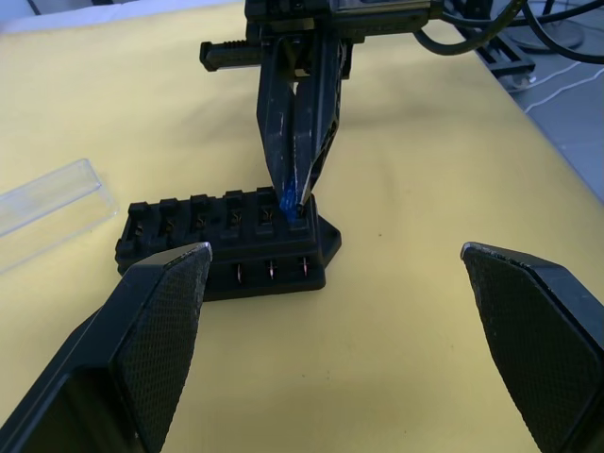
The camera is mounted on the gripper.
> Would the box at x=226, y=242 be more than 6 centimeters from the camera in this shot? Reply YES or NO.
YES
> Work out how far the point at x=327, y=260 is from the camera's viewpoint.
Close to 16.9 centimeters.
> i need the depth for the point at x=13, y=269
Roughly 19.7 centimeters.
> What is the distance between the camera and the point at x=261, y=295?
Approximately 16.4 centimeters.
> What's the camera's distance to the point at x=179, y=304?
Its depth is about 8.0 centimeters.
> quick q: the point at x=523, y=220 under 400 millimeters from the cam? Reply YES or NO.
YES
